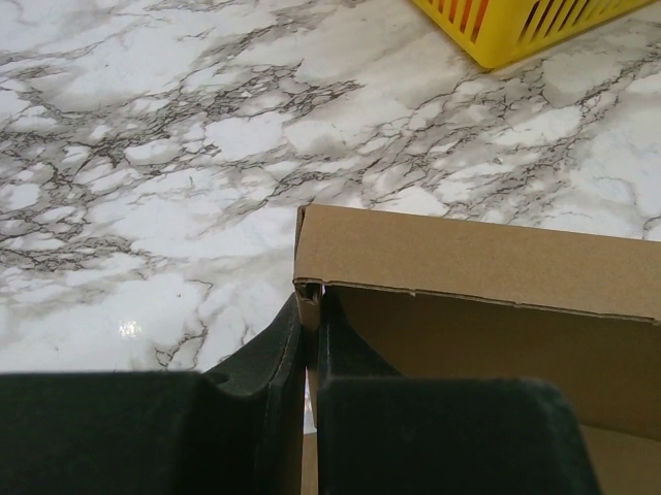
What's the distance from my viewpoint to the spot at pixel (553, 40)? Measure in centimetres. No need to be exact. 31 centimetres
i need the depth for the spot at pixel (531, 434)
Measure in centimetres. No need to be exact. 3 centimetres
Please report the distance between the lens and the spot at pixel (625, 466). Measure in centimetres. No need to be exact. 19 centimetres
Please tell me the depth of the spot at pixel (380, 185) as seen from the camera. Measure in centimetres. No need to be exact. 27 centimetres
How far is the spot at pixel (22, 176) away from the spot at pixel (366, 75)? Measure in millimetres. 263 millimetres
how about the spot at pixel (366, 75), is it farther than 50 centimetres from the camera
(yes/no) no
